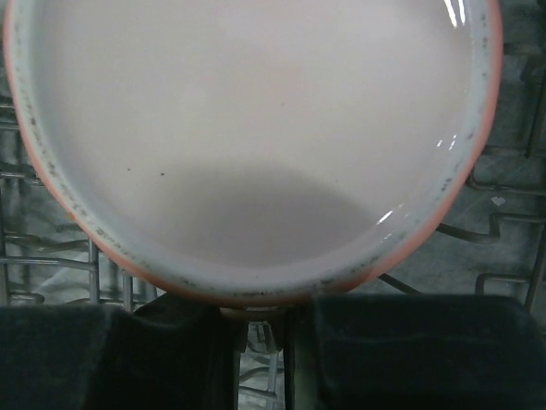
Relative to the camera, is point 277,202 farther off than point 249,397? Answer in JSON.
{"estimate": false}
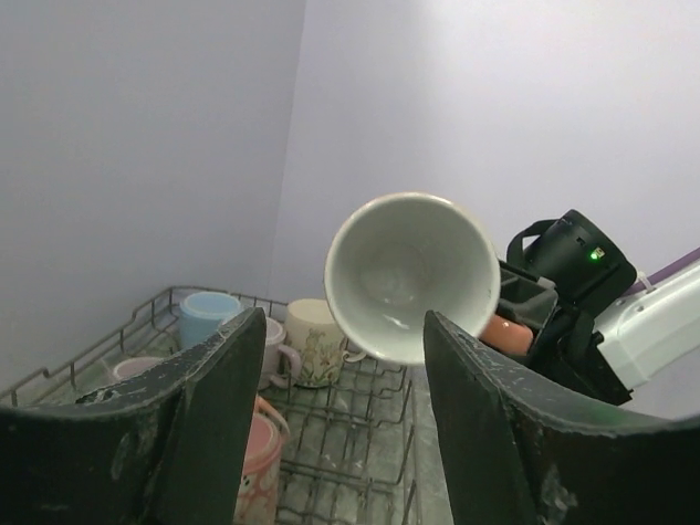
Relative to the camera, is point 554,412 farther off than point 379,80? Answer in JSON.
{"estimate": false}
